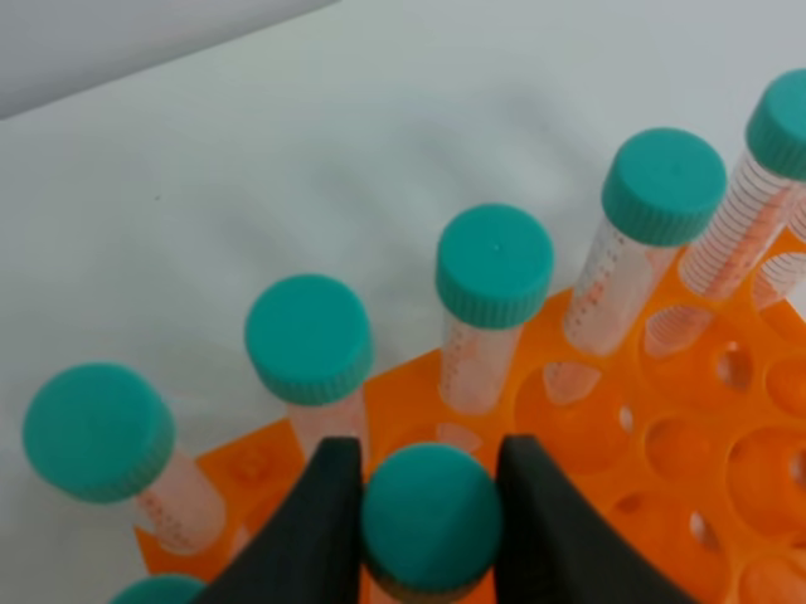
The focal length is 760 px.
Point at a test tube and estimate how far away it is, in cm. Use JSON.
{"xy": [431, 514], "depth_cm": 10.5}
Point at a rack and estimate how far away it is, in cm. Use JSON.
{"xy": [705, 467], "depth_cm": 18.7}
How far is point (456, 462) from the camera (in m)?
0.110
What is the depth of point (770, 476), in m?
0.223
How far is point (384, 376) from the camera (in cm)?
18.8
